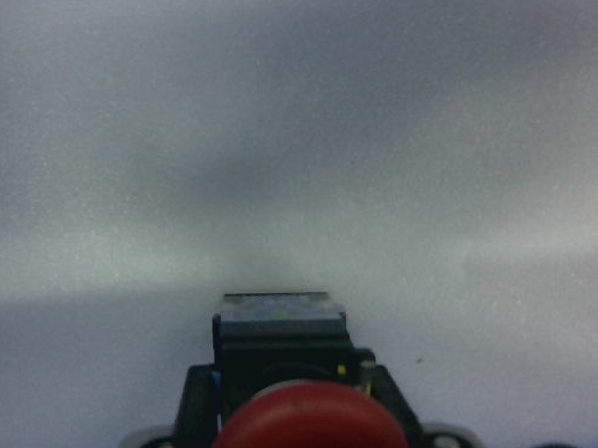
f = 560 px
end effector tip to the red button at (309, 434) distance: 49 mm
